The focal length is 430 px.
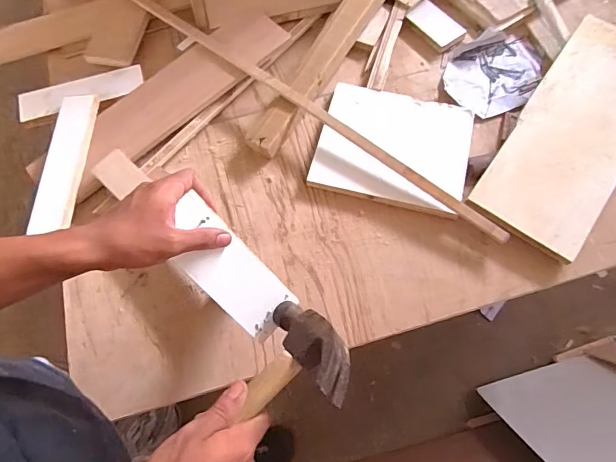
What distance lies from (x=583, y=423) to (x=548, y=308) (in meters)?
0.413

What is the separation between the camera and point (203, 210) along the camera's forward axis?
1.432 ft

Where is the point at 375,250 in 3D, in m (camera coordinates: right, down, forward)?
(0.100, 0.030, 0.643)

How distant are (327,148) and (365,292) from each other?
237 millimetres

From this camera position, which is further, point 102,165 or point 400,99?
point 400,99

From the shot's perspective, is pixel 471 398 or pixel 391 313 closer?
pixel 391 313

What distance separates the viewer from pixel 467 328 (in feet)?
4.526

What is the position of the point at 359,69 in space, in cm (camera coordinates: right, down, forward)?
(9.4, -29.3, 78.6)

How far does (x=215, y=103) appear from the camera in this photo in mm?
730

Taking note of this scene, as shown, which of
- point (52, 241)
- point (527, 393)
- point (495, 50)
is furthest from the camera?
point (527, 393)

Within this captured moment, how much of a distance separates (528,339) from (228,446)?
4.036ft

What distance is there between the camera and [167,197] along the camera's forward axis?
0.400m

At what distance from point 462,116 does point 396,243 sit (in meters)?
0.250

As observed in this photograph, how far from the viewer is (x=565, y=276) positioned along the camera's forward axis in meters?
0.612

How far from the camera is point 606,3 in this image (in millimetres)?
842

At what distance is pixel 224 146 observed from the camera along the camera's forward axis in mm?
723

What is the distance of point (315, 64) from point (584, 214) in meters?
0.473

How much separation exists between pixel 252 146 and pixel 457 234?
34.4cm

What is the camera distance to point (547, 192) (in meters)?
0.640

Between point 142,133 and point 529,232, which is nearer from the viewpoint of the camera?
point 529,232

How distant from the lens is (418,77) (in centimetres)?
77.4

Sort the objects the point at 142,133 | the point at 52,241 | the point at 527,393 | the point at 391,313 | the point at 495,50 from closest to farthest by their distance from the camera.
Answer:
the point at 52,241
the point at 391,313
the point at 142,133
the point at 495,50
the point at 527,393

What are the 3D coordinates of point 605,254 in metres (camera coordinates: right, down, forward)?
(0.425, 0.033, 0.620)
